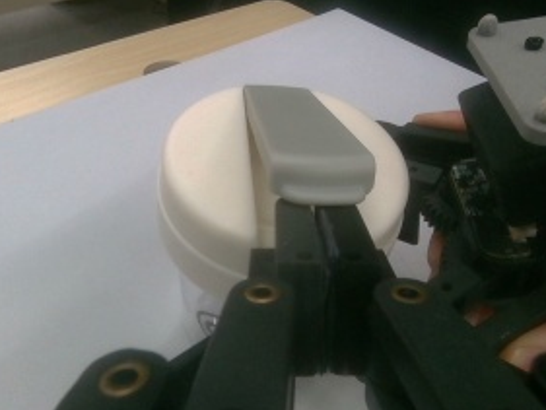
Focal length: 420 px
### Work out how far the wide white lid near (218, 179) is from the grey bar-shaped handle near (306, 146). (Unit: centimetres) Roughly is fine. Format: JSON
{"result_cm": 2}

### Given the spot at (98, 103) and the grey bar-shaped handle near (306, 146), return the one farther from the camera. Format: JSON
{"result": "spot at (98, 103)"}

### Find the distance between the spot at (0, 236) and the camera. (Unit: centimetres) Roughly is fine. Format: JSON
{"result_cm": 23}

